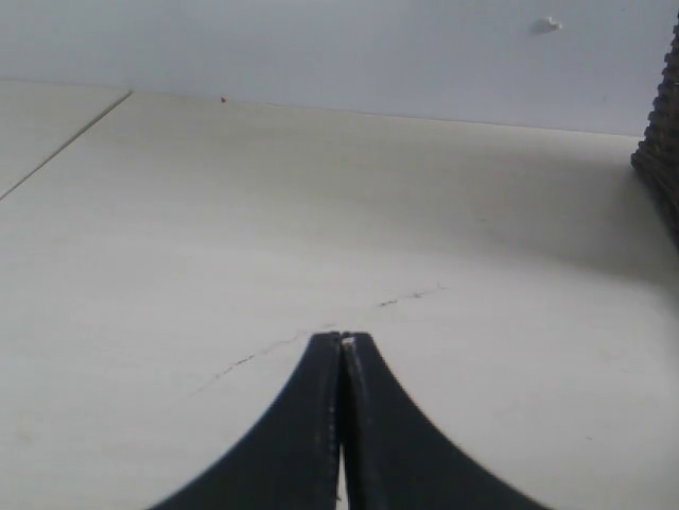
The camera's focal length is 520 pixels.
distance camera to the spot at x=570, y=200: 50.3 cm.
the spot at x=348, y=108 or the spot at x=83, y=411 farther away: The spot at x=348, y=108.
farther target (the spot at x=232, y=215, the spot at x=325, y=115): The spot at x=325, y=115.
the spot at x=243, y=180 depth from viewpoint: 51.0 cm.
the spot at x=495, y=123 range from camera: 65.0 cm.
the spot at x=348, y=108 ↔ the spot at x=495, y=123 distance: 18.4 cm.
